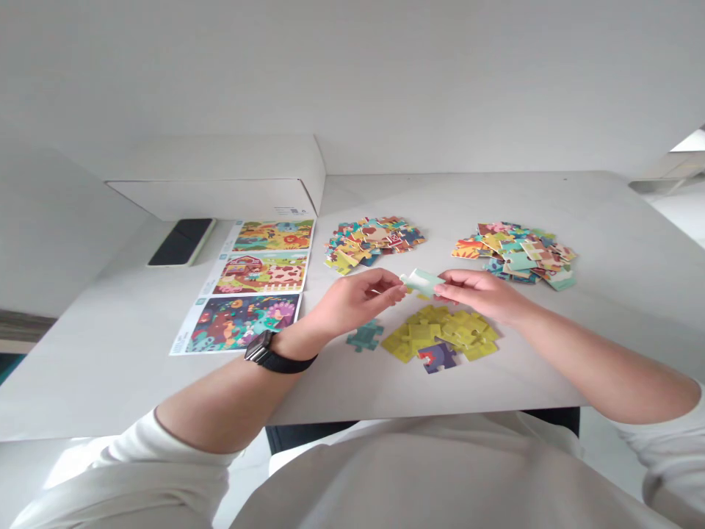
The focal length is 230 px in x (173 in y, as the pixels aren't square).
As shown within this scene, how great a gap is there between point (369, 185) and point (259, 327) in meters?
0.516

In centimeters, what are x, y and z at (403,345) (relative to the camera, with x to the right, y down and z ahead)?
(7.9, 16.6, 34.1)

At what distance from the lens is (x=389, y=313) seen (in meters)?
0.382

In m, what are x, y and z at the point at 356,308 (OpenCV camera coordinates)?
(0.006, 0.070, 0.277)

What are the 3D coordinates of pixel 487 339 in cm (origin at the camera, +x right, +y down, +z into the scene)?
(21.1, 15.6, 32.4)

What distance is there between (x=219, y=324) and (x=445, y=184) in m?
0.660

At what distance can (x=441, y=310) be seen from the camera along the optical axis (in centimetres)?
36.6

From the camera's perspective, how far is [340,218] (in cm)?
54.9

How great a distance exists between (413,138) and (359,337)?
66.9 cm

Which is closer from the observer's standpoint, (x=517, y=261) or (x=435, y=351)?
(x=435, y=351)

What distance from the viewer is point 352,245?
0.462 metres

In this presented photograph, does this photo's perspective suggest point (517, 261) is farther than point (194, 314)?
No

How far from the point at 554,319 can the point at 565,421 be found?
1.201 feet

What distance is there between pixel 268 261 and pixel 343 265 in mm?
154

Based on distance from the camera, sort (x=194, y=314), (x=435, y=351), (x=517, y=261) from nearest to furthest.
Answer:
(x=435, y=351) → (x=517, y=261) → (x=194, y=314)

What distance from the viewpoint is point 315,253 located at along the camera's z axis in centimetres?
49.6

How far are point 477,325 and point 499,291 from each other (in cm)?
10.9

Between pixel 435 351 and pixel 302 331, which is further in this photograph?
pixel 435 351

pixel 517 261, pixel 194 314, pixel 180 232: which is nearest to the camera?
pixel 517 261

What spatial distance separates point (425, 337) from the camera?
0.338m

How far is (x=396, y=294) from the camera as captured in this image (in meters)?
0.291

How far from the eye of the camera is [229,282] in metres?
0.479

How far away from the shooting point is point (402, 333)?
13.84 inches
